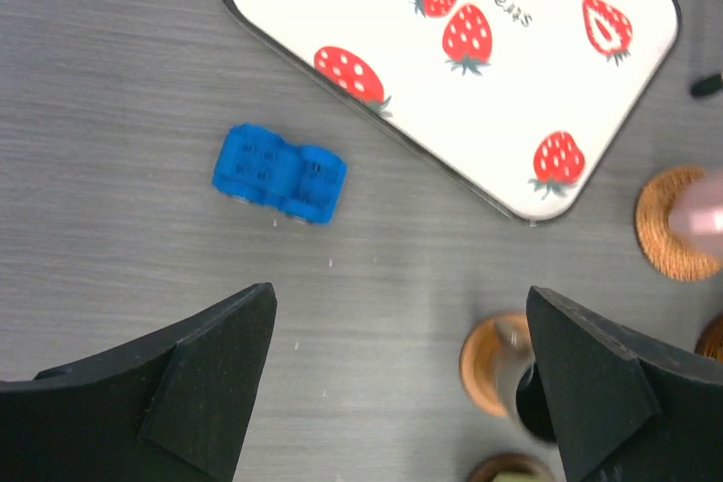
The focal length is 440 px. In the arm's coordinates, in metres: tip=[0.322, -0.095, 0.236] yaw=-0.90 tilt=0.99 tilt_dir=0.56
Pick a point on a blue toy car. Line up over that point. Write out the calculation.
Blue toy car: pixel (284, 176)
Where the gripper would land: (362, 291)
Gap right in the picture ~ -0.061 m
Gap up in the picture ~ 0.087 m
Picture right, in the arm's axes = (cos(yaw), sin(yaw)) = (cos(-0.90), sin(-0.90)) = (0.622, -0.783)
Picture up, in the arm's axes = (-sin(yaw), cos(yaw)) = (0.783, 0.622)
Move = gap right * picture right + gap up * picture up = -0.061 * (0.622, -0.783) + 0.087 * (0.783, 0.622) = (0.030, 0.102) m
Target = tip + move = (0.322, -0.095) + (0.030, 0.102) = (0.352, 0.007) m
Length of the move = sqrt(0.030**2 + 0.102**2) = 0.106 m
Lined up before moving (within 0.02 m)? 0.106 >= 0.02, so no
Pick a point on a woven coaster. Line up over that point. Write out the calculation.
Woven coaster: pixel (687, 265)
Where the gripper would land: (362, 291)
Gap right in the picture ~ 0.301 m
Gap up in the picture ~ 0.023 m
Picture right, in the arm's axes = (cos(yaw), sin(yaw)) = (cos(-0.90), sin(-0.90)) = (0.622, -0.783)
Picture up, in the arm's axes = (-sin(yaw), cos(yaw)) = (0.783, 0.622)
Move = gap right * picture right + gap up * picture up = 0.301 * (0.622, -0.783) + 0.023 * (0.783, 0.622) = (0.205, -0.221) m
Target = tip + move = (0.322, -0.095) + (0.205, -0.221) = (0.527, -0.316) m
Length of the move = sqrt(0.205**2 + (-0.221)**2) = 0.301 m
Lined up before moving (within 0.02 m)? 0.301 >= 0.02, so no
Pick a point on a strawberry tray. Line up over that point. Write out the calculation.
Strawberry tray: pixel (500, 80)
Where the gripper would land: (362, 291)
Gap right in the picture ~ 0.121 m
Gap up in the picture ~ 0.186 m
Picture right, in the arm's axes = (cos(yaw), sin(yaw)) = (cos(-0.90), sin(-0.90)) = (0.622, -0.783)
Picture up, in the arm's axes = (-sin(yaw), cos(yaw)) = (0.783, 0.622)
Move = gap right * picture right + gap up * picture up = 0.121 * (0.622, -0.783) + 0.186 * (0.783, 0.622) = (0.221, 0.021) m
Target = tip + move = (0.322, -0.095) + (0.221, 0.021) = (0.543, -0.074) m
Length of the move = sqrt(0.221**2 + 0.021**2) = 0.222 m
Lined up before moving (within 0.02 m)? 0.222 >= 0.02, so no
